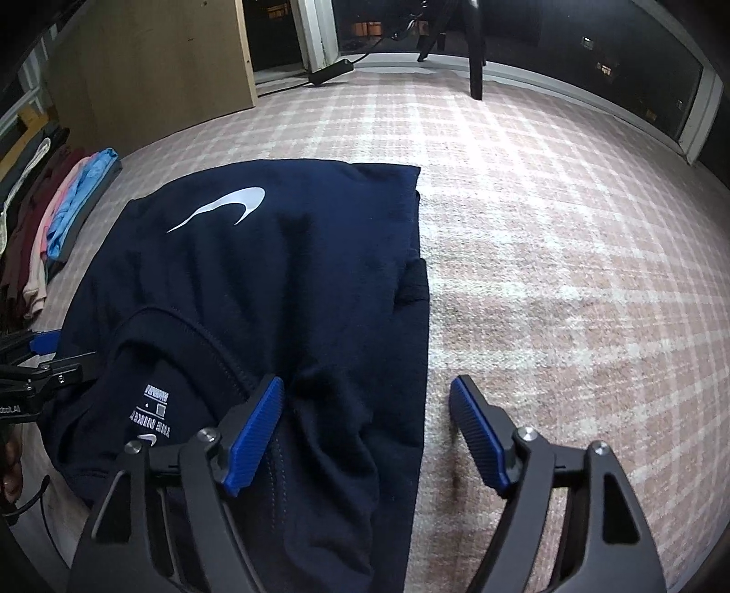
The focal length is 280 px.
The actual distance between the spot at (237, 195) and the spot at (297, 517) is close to 7.7 in.
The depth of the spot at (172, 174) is 9.7 in.
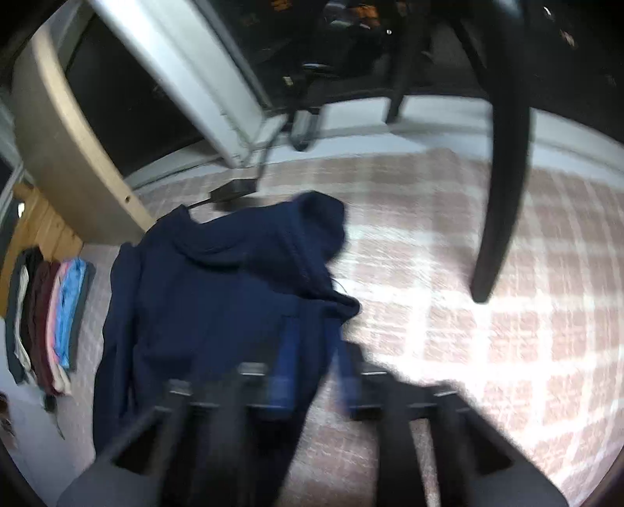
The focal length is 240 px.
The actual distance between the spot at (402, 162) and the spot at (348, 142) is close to 2.6 in.
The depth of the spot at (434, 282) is 5.6 in.
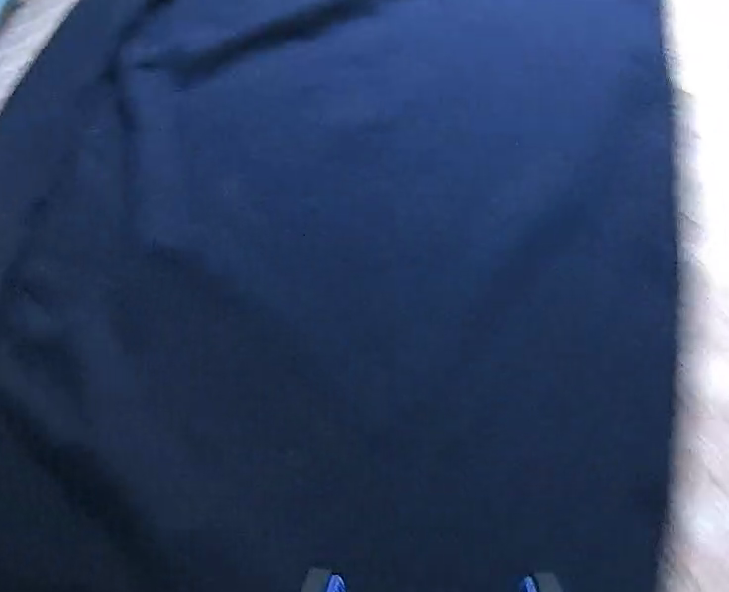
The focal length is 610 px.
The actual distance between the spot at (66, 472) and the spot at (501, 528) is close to 6.1 in.
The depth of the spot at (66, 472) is 7.7 in.
